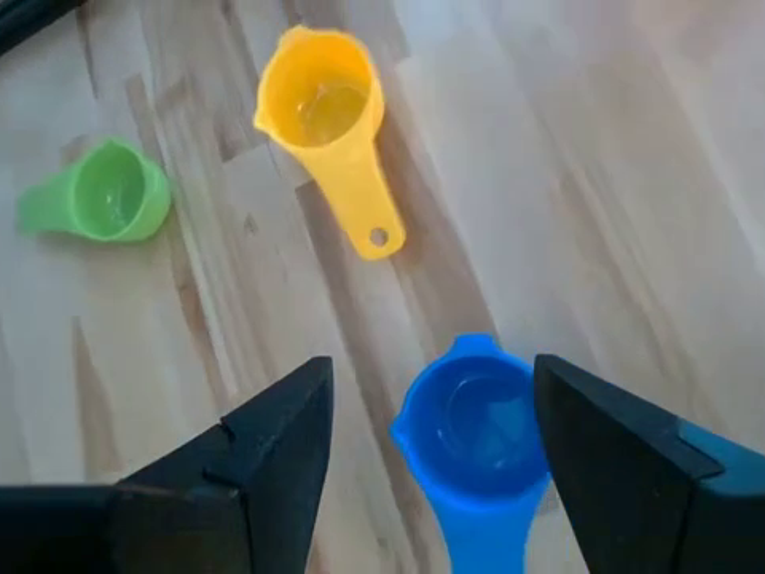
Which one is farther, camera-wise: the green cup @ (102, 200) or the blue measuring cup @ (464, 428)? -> The green cup.
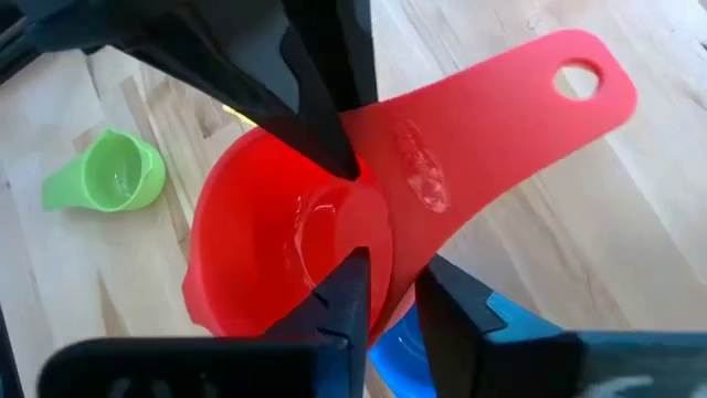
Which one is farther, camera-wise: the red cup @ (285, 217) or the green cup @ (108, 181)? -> The green cup.
